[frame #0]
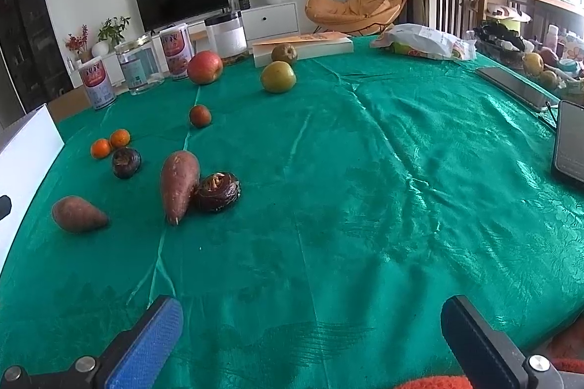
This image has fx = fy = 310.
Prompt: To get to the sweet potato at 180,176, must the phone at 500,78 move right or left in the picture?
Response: left

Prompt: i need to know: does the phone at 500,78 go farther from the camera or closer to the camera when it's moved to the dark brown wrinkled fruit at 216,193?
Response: closer

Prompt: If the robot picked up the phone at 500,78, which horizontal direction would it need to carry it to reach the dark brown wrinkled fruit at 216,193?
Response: left

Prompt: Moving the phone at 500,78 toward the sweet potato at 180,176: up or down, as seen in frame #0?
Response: down

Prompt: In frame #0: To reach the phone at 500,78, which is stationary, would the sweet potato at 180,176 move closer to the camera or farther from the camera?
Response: farther

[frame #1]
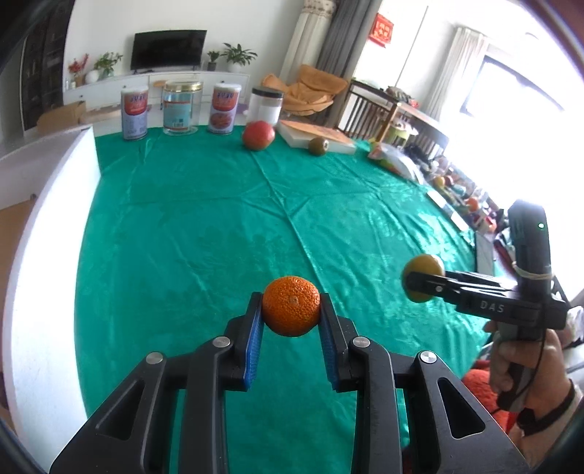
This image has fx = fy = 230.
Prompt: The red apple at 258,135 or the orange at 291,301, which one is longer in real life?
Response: the red apple

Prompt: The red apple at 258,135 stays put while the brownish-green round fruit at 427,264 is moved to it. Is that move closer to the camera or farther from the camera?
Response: farther

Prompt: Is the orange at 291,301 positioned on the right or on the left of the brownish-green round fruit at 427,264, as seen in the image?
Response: left

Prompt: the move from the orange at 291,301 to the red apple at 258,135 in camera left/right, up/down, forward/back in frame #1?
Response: left by 6.2 cm, then up by 24.2 cm, then forward by 30.9 cm

